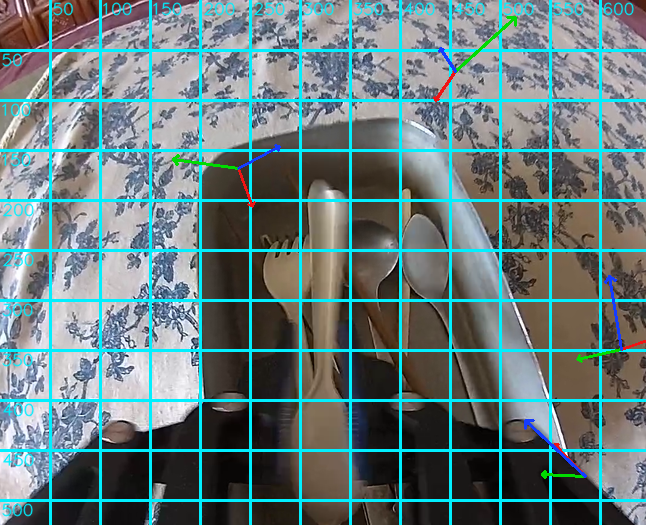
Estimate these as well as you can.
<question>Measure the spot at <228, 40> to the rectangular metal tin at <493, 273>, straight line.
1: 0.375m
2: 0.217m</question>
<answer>1</answer>
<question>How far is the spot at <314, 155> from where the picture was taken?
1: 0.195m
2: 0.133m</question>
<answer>1</answer>
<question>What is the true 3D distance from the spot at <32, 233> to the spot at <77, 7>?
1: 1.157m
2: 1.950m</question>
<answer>1</answer>
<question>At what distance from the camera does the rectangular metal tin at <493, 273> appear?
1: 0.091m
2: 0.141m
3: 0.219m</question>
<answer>2</answer>
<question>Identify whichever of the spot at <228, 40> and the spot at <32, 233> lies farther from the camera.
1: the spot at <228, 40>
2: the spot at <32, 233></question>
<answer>1</answer>
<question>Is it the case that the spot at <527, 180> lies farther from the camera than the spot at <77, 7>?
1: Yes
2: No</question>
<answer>2</answer>
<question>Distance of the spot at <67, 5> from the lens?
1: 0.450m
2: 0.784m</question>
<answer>2</answer>
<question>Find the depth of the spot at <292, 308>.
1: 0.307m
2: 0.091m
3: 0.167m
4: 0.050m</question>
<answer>3</answer>
